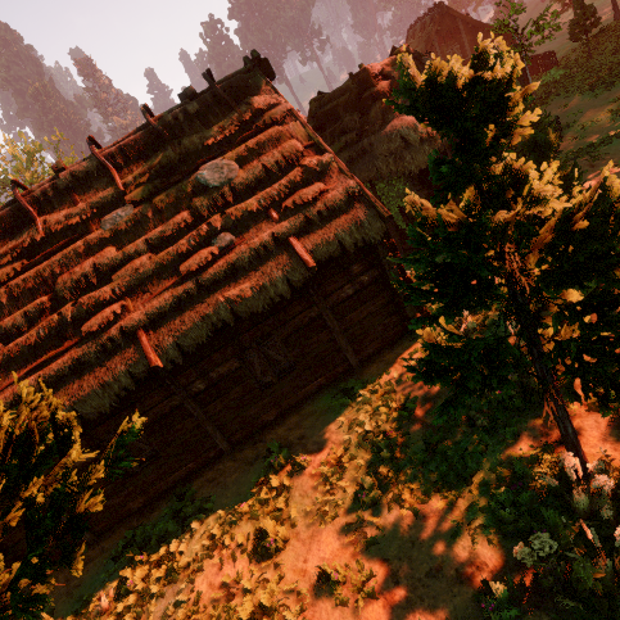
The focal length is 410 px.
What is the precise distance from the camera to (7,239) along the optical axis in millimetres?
10777

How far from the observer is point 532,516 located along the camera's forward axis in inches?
239

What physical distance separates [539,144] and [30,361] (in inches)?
498

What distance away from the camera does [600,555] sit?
4862 millimetres

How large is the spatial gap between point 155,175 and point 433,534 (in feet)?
33.8

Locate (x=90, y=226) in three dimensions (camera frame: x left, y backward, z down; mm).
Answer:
(5598, -10551, -2129)

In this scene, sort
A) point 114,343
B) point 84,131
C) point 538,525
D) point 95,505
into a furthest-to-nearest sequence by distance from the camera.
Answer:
point 84,131 > point 114,343 > point 538,525 > point 95,505

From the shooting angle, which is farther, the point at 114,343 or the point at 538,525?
the point at 114,343

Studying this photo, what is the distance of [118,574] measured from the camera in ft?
29.4

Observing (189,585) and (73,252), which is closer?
(189,585)

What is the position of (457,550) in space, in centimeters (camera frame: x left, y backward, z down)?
(-224, -615, 364)

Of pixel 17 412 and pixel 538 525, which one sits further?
pixel 538 525

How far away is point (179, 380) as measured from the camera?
9.76 m

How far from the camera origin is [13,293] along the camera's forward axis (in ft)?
32.6

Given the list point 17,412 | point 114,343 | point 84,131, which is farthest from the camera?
point 84,131

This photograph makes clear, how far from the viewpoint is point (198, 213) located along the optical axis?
33.8 ft

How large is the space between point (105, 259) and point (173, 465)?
5370mm

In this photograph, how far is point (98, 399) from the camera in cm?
899

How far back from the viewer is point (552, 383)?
5.49m

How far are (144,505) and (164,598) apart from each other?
326 cm

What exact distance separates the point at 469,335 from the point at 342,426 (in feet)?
12.1

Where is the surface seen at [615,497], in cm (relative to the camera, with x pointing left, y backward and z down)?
(-415, -551, 254)

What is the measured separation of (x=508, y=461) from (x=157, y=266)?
839cm
